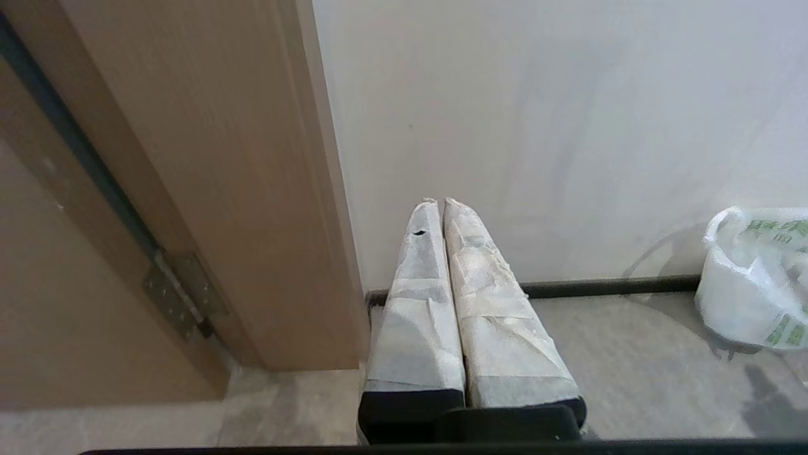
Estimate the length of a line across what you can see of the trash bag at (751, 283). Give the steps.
Real size ≈ 25.9 cm
Edges: (751, 208), (751, 347)
Apparent size = 347 - 208 = 139 px
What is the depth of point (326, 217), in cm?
52.6
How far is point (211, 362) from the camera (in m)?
0.717
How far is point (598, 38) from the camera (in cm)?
53.1
